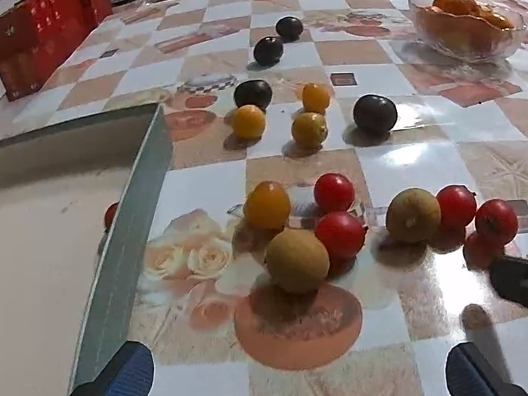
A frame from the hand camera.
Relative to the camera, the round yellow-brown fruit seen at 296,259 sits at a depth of 14 cm.
